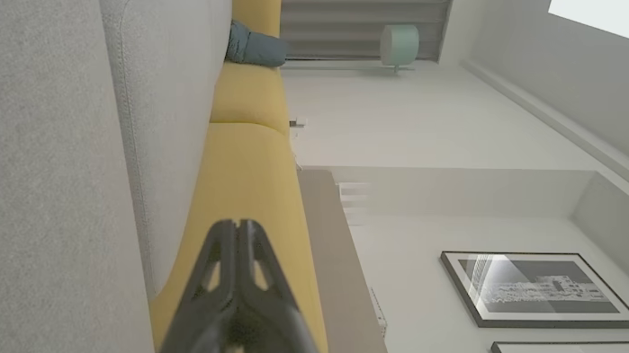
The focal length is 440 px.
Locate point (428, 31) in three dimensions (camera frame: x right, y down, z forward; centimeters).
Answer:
(89.7, -117.6, 382.2)

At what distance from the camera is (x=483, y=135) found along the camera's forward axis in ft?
8.64

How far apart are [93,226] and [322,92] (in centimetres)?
286.5

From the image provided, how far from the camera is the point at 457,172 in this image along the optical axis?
7.341ft

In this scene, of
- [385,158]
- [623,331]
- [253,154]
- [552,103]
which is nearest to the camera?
[253,154]

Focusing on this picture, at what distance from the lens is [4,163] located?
193 mm

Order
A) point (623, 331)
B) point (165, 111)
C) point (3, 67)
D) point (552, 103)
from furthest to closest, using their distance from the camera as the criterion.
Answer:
point (552, 103)
point (623, 331)
point (165, 111)
point (3, 67)

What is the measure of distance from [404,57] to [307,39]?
2.727ft

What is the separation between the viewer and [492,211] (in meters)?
2.37

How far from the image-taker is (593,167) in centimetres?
236.5

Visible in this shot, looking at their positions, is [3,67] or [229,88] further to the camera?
[229,88]

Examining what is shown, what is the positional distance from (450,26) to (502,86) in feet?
2.41

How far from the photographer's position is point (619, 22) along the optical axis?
2.59 metres

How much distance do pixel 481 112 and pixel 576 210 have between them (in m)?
0.83

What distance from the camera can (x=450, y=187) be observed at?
227.0 cm

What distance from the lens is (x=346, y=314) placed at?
4.231ft

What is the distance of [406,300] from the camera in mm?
1763

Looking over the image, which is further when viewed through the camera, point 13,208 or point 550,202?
point 550,202

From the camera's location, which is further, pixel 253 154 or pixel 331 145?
pixel 331 145

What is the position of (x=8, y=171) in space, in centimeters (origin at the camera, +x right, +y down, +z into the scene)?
(-15.2, -0.3, 19.6)

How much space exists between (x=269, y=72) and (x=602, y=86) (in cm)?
177.1

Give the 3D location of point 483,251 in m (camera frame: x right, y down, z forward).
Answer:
(0.740, 0.335, 2.113)

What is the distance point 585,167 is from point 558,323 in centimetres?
94.6
